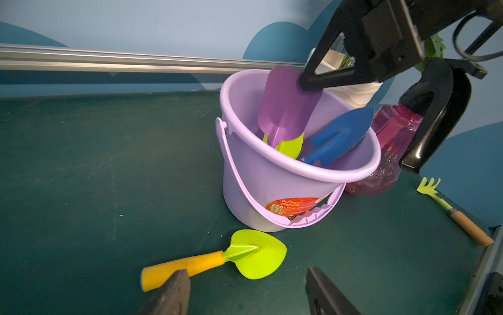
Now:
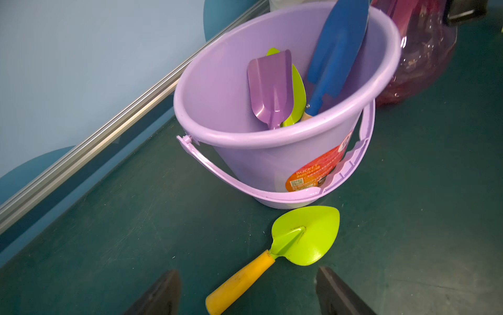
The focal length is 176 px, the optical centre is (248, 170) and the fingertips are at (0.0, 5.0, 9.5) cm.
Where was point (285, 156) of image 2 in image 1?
[279, 180]
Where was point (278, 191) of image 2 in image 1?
[262, 206]
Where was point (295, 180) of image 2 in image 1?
[277, 205]
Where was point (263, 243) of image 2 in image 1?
[218, 245]
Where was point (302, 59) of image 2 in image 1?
[310, 128]
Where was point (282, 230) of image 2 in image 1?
[239, 241]
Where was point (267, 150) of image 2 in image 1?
[269, 165]
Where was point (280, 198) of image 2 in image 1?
[262, 212]
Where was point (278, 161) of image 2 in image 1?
[271, 180]
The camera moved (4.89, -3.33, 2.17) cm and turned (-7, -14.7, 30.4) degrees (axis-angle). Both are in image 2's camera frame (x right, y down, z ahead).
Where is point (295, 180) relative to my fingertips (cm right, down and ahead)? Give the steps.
Match in image 1: (277, 205)
Lens distortion: small
Corrected for the turn = (277, 205) rotated by (7, 14.7, -30.4) degrees = (333, 153)
Shift in x = 333 − 295 = 38 px
Pixels from centre = 333 − 248 = 85 px
Depth = (focal length × move right − pixels from centre × move ahead) ÷ shift = (176 × 4.89 − 85 × 2.17) ÷ 38 = (860.64 − 184.45) ÷ 38 = 676.19 ÷ 38 = 17.8 cm
Right of the camera = (x − centre x) × depth ÷ focal length = (295 − 248) × 17.8 ÷ 176 = 4.8 cm
Down from the camera = (y − centre y) × depth ÷ focal length = (180 − 170) × 17.8 ÷ 176 = 1.0 cm
From the fingertips = (right, down, depth) − fingertips = (4.8, 1.0, 17.8) − (0.0, 5.0, 9.5) = (4.8, -4.0, 8.3) cm
Between the fingers? no
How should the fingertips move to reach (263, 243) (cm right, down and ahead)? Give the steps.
Match in image 1: (218, 245)
Lens distortion: small, but non-square pixels can throw off triangulation
Depth ≈ 25.3 cm
Right of the camera ≈ 2.3 cm
Down from the camera ≈ 9.8 cm
From the fingertips = (right, down, depth) − fingertips = (2.3, 9.8, 25.3) − (0.0, 5.0, 9.5) = (2.3, 4.8, 15.8) cm
Between the fingers? no
